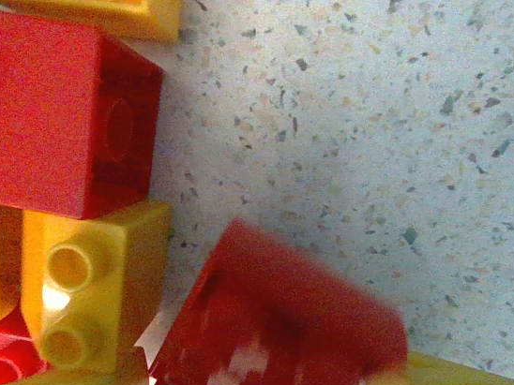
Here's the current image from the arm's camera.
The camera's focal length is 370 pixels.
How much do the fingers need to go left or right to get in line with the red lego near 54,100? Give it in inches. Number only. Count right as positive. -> -1.3
